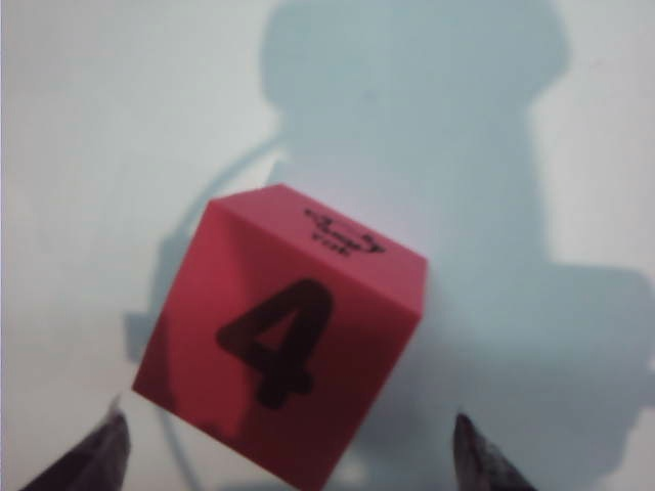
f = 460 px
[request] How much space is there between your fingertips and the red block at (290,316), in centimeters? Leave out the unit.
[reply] 2
